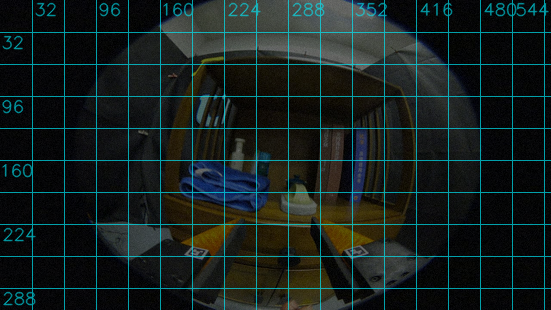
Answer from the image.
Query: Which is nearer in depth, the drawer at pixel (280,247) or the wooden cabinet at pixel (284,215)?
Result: drawer
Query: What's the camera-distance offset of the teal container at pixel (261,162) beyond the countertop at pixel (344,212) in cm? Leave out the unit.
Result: 16.9
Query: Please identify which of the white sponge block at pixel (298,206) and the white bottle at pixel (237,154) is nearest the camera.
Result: white sponge block
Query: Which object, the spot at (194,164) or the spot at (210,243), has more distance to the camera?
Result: spot at (194,164)
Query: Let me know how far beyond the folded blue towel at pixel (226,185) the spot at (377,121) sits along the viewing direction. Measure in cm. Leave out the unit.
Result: 12.9
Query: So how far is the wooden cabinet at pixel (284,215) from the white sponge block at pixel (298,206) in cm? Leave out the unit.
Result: 3.4
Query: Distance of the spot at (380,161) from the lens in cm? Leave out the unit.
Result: 36.8
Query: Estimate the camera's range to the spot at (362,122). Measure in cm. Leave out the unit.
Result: 48.0
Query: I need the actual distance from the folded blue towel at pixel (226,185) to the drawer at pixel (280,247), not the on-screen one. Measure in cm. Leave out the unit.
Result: 16.5
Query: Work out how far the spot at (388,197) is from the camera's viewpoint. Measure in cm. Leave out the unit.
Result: 67.2
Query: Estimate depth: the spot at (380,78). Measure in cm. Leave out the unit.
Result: 78.9
